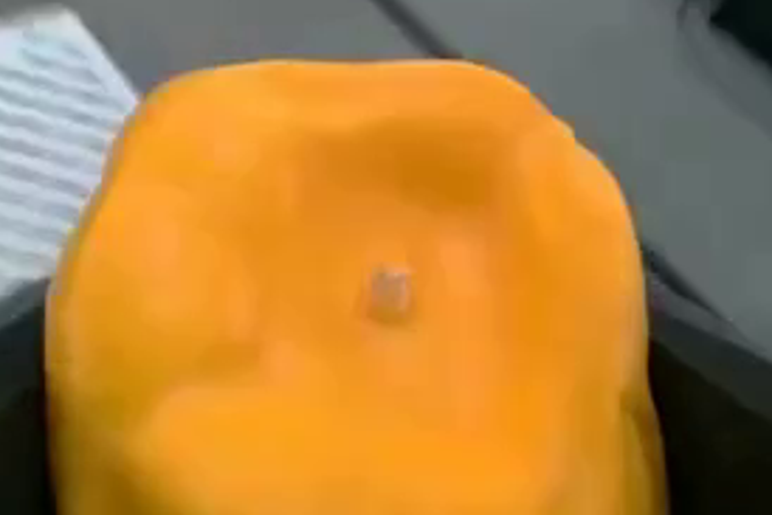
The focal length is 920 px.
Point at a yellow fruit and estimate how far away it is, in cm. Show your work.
Position in the image: (359, 372)
Edges: (46, 368), (646, 368)
Size in pixels = 646 − 46 = 600 px
True size ≈ 5.7 cm
Depth = focal length × true size ÷ size in pixels = 920 × 5.7 ÷ 600 = 8.7 cm
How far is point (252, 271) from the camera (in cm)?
9.0
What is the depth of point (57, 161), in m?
0.336
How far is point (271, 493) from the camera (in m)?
0.080
